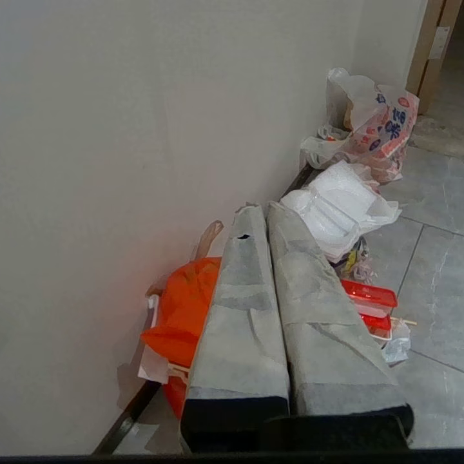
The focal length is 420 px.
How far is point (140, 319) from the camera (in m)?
0.726
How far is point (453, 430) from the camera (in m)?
0.768
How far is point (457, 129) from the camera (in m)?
1.486
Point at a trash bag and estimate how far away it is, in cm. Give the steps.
Pixel: (372, 110)
Edge pixels: (327, 117), (406, 144)
Apparent span = √((406 - 327)² + (144 - 117)²) = 83 px
Actual span ≈ 24.8 cm
Distance from the camera = focal length · actual span / apparent span = 420 · 24.8 / 83 = 125.5 cm
